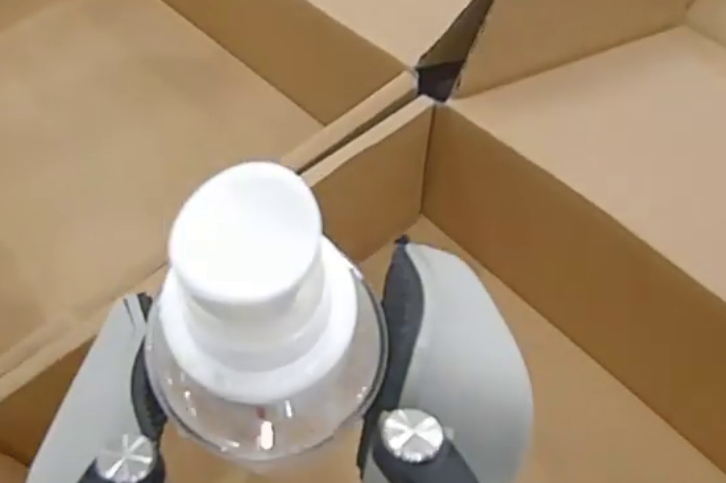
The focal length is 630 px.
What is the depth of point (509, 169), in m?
0.236
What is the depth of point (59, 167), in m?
0.339
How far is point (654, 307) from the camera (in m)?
0.214
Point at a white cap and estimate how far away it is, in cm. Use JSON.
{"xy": [256, 302], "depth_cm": 7.9}
